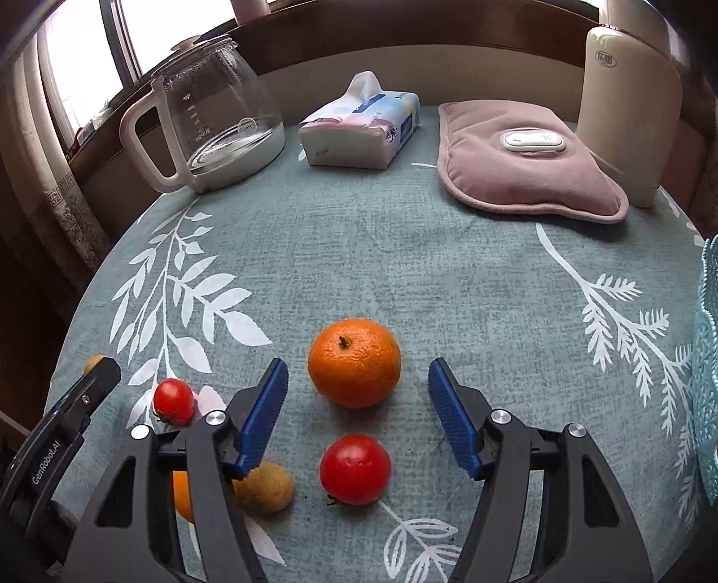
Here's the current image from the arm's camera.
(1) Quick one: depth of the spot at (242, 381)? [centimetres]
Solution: approximately 13.8 cm
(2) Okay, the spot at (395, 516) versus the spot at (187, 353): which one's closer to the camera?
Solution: the spot at (395, 516)
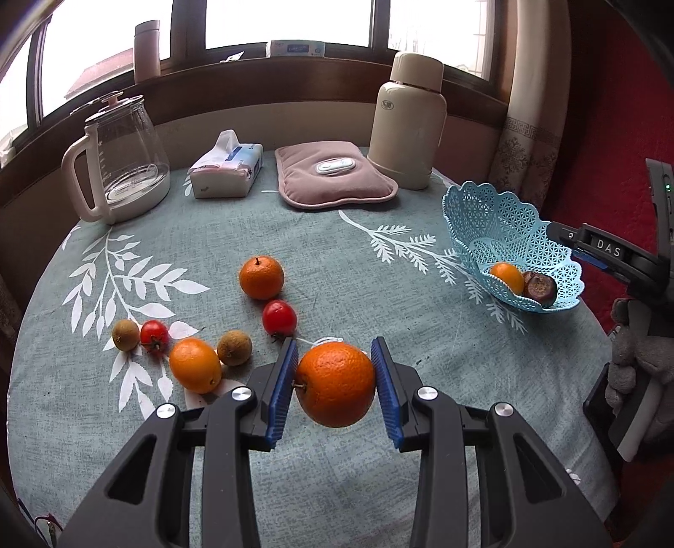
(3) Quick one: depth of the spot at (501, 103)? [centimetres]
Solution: approximately 63.1 cm
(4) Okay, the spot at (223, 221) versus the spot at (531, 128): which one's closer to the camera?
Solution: the spot at (223, 221)
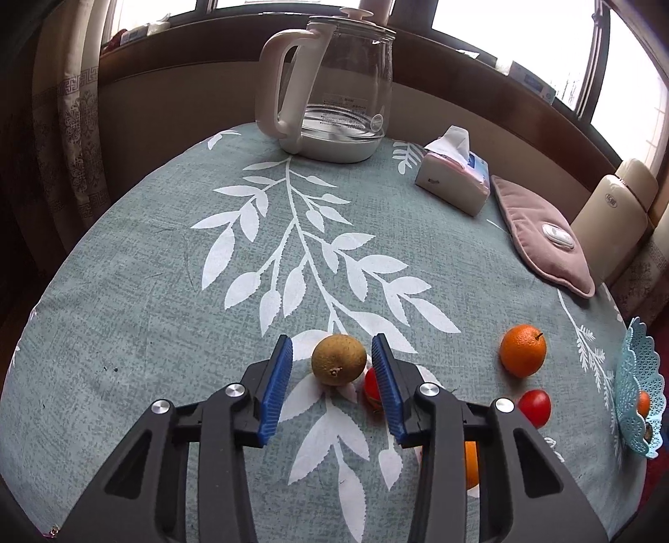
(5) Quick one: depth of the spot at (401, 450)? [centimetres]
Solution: approximately 10.8 cm
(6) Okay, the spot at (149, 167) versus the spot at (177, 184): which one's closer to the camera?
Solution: the spot at (177, 184)
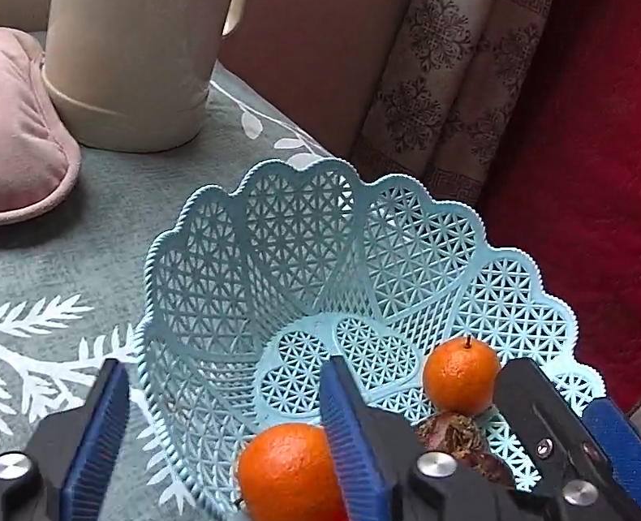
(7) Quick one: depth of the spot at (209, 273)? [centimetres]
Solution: approximately 21.0 cm
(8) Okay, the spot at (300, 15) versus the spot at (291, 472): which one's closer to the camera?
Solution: the spot at (291, 472)
